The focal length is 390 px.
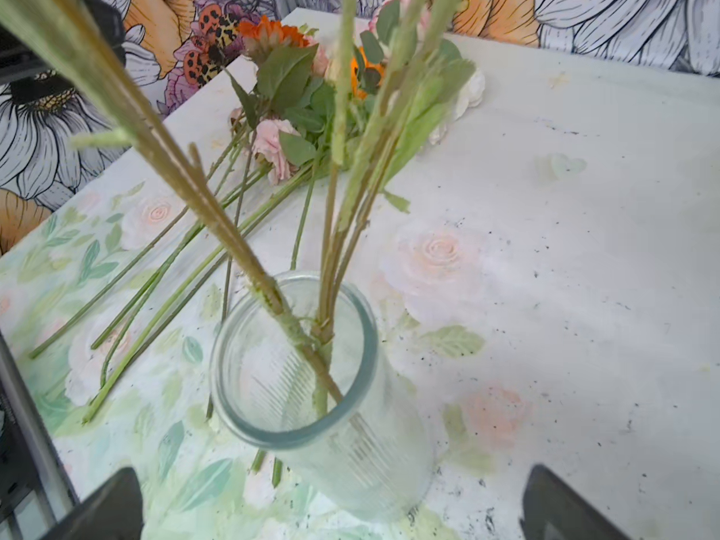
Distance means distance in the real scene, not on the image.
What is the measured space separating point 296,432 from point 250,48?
0.490 metres

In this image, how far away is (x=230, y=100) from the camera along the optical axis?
627 mm

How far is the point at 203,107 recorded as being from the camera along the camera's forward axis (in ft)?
2.068

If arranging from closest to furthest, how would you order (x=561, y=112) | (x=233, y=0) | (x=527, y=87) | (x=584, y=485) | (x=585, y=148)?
(x=584, y=485) < (x=585, y=148) < (x=561, y=112) < (x=527, y=87) < (x=233, y=0)

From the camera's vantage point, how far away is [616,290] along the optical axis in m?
0.341

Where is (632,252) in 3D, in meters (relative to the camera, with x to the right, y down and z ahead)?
(0.235, -0.014, 0.355)

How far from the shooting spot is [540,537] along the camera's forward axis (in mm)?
88

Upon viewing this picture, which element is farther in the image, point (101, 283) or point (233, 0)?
point (233, 0)

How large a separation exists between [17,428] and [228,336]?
389mm

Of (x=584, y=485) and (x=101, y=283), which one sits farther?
(x=101, y=283)

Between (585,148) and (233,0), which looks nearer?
(585,148)

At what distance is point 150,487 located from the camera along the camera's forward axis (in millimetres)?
325

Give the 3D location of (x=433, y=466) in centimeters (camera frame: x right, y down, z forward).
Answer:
(5.4, 13.8, 29.6)

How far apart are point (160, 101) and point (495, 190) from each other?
1.973 feet

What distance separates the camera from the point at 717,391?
0.290 m

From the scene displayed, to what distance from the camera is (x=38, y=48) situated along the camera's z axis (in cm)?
7.2

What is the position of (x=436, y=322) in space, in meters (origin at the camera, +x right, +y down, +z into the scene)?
(0.067, 0.045, 0.355)

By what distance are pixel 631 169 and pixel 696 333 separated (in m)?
0.163

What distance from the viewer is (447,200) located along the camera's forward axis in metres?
0.425

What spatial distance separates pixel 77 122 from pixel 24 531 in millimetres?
537

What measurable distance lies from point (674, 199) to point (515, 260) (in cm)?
15.1

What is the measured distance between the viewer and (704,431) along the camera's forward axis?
280 millimetres

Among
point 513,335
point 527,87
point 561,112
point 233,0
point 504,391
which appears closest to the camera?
point 504,391
